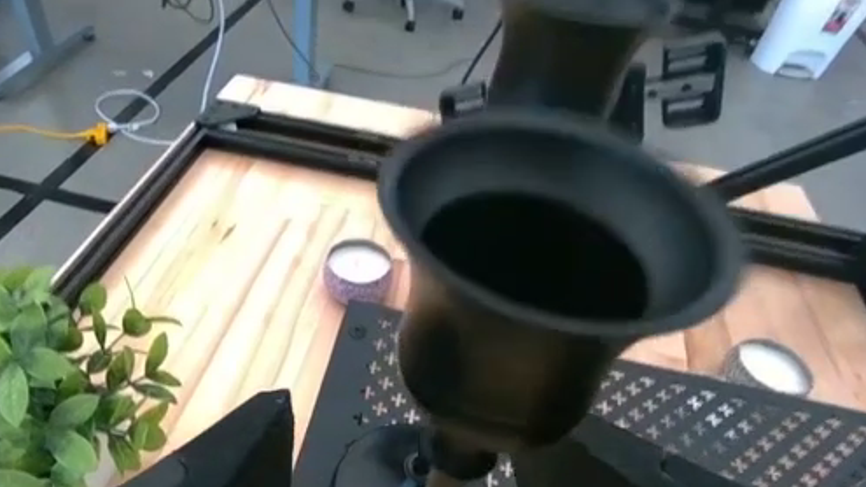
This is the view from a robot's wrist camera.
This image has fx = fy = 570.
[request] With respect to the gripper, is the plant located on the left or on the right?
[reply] Left
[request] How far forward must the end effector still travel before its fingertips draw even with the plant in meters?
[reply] 0.154 metres
